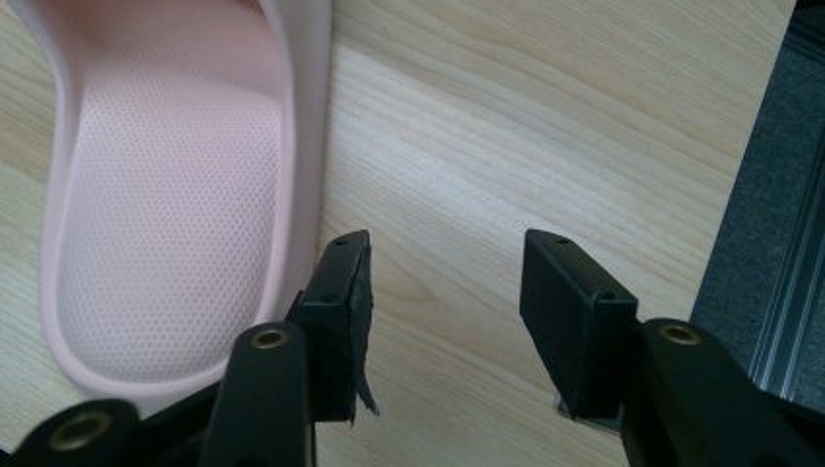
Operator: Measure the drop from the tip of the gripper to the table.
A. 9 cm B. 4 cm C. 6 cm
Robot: C
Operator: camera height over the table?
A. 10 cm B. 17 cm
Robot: B
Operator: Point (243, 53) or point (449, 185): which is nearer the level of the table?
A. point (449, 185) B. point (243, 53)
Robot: A
